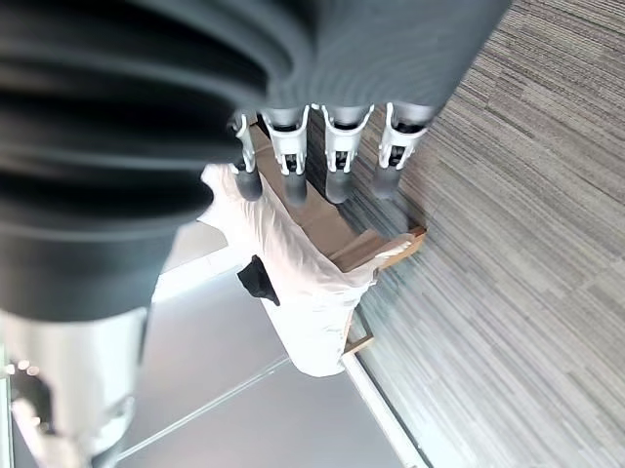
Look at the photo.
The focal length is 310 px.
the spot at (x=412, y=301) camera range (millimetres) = 1414
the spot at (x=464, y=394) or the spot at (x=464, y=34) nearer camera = spot at (x=464, y=34)
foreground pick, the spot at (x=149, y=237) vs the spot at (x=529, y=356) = spot at (x=149, y=237)
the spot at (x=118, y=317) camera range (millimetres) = 74
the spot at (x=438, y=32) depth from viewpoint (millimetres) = 69
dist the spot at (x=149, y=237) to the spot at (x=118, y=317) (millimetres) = 23
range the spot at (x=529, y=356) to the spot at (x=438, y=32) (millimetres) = 1148
